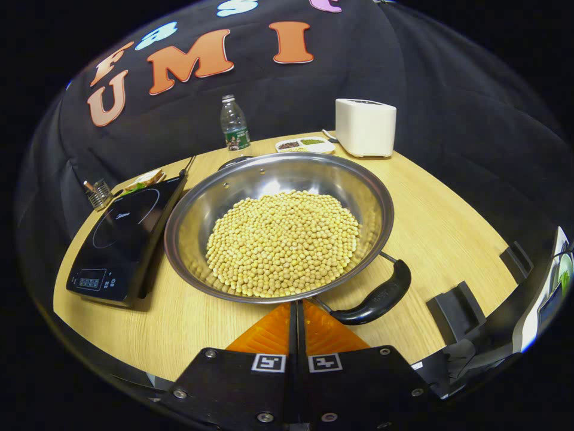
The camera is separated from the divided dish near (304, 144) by 528 millimeters.
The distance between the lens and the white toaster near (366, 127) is 371 millimeters.
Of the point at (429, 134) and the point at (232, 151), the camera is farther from the point at (429, 134).
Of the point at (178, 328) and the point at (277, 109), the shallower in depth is the point at (178, 328).
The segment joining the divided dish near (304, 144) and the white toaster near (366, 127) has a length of 203 millimeters.
